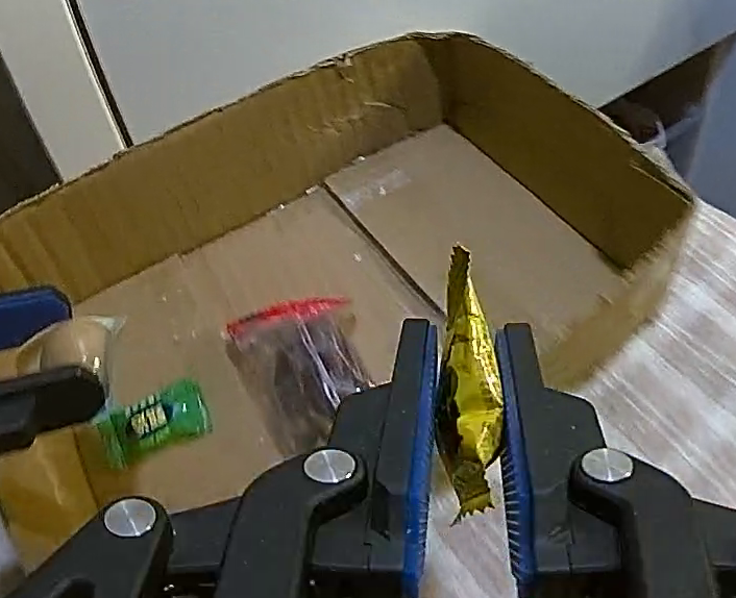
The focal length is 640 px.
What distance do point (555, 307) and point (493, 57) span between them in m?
0.12

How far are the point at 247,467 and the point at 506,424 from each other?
6.25 inches

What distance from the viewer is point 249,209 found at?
30.6 cm

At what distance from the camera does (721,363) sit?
0.23 meters

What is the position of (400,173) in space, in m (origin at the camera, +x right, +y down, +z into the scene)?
(0.016, -0.062, 0.314)

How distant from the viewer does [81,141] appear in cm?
29.6

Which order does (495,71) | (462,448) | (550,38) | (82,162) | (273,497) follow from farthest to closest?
(550,38)
(82,162)
(495,71)
(462,448)
(273,497)

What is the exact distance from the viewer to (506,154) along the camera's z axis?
303 mm

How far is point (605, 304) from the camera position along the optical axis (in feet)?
0.63

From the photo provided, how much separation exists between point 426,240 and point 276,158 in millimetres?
81

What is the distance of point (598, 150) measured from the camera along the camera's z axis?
24.4 centimetres

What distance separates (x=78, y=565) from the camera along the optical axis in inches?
2.59

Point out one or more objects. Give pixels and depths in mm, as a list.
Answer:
- gold foil packet [469,376]: 103 mm
- green candy packet [156,420]: 241 mm
- red seal [291,313]: 249 mm

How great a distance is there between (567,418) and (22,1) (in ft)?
0.89

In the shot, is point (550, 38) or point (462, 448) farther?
point (550, 38)

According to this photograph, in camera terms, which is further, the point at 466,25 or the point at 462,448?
the point at 466,25

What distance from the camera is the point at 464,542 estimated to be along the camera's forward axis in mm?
212

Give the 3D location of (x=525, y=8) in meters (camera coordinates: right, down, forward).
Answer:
(0.108, -0.200, 0.403)
